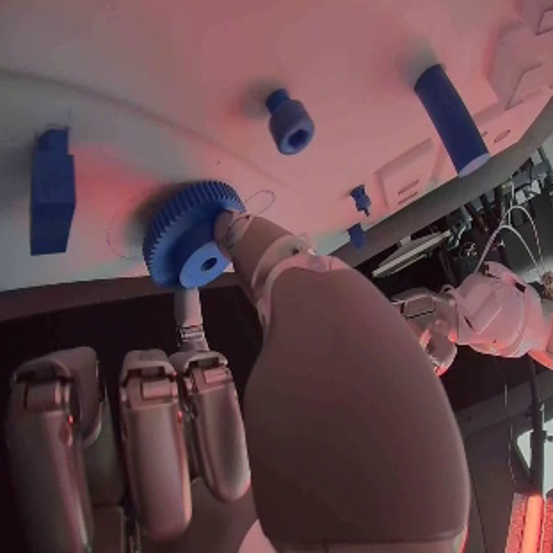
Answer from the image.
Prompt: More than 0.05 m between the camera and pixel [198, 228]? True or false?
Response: True

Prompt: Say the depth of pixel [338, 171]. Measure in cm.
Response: 16.6

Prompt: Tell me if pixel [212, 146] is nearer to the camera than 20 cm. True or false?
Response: True

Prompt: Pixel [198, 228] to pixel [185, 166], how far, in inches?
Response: 1.2

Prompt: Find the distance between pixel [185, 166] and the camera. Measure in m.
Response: 0.101

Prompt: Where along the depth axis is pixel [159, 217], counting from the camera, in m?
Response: 0.109

